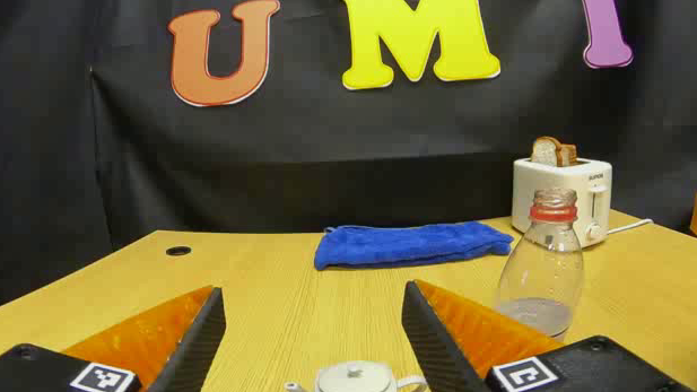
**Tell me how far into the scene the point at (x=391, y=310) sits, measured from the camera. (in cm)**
44.9cm.

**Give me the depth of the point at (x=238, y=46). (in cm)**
76.1cm.

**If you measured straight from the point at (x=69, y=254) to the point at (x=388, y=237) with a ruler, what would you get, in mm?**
782mm.

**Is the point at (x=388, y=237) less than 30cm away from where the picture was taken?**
No.

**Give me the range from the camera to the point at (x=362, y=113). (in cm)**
73.5cm.

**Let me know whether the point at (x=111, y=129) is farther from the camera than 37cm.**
Yes.

